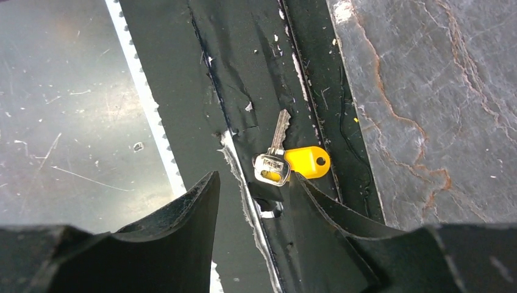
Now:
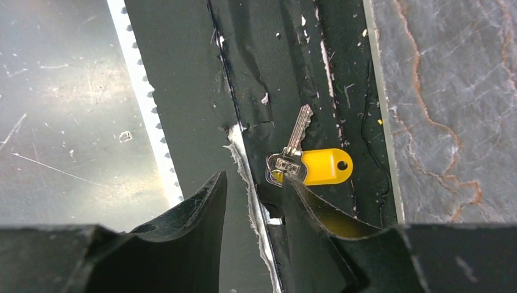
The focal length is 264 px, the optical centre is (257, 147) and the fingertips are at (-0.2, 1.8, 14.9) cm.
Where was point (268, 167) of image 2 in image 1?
[257, 166]
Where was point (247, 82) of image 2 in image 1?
[233, 93]
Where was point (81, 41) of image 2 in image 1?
[99, 70]
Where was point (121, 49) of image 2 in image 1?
[131, 74]
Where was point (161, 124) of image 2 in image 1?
[166, 134]
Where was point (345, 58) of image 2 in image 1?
[320, 66]
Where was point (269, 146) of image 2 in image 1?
[256, 147]
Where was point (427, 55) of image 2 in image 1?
[386, 58]
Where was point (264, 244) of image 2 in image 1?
[259, 235]
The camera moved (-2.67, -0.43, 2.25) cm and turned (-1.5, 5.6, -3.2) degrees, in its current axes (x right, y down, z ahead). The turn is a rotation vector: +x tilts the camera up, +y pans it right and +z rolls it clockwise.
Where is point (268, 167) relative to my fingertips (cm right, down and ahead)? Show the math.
In image 1: (257, 166)
Lens distortion: small
Without the rotation = (257, 166) rotated by (1.5, -5.6, 3.2) degrees = (230, 158)
Parallax in x = 230 - 268 = -38 px
Pixels from centre = 230 - 257 = -27 px
Depth = (focal length × move right - pixels from centre × move ahead) / parallax = (264 × (-2.67) - (-27) × 2.25) / (-38) = (-704.88 - (-60.75)) / (-38) = -644.13 / (-38) = 17.0 cm
Right of the camera = (x - centre x) × depth / focal length = (268 - 257) × 17.0 / 264 = 0.7 cm
Down from the camera = (y - centre y) × depth / focal length = (167 - 147) × 17.0 / 264 = 1.3 cm
Offset = (right, down, depth) - fingertips = (0.7, 1.3, 17.0) - (-0.2, 1.8, 14.9) = (0.9, -0.5, 2.1) cm
Between the fingers? no
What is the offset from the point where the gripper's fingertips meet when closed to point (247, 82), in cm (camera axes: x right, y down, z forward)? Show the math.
In image 1: (233, 93)
Lens distortion: small
Without the rotation = (233, 93) rotated by (1.5, -5.6, 3.2) degrees = (210, 83)
Parallax in x = 210 - 247 = -37 px
Pixels from centre = 210 - 257 = -47 px
Depth = (focal length × move right - pixels from centre × move ahead) / parallax = (264 × (-2.67) - (-47) × 2.25) / (-37) = (-704.88 - (-105.75)) / (-37) = -599.13 / (-37) = 16.2 cm
Right of the camera = (x - centre x) × depth / focal length = (247 - 257) × 16.2 / 264 = -0.6 cm
Down from the camera = (y - centre y) × depth / focal length = (82 - 147) × 16.2 / 264 = -4.0 cm
Offset = (right, down, depth) - fingertips = (-0.6, -4.0, 16.2) - (-0.2, 1.8, 14.9) = (-0.4, -5.8, 1.3) cm
Between the fingers? no
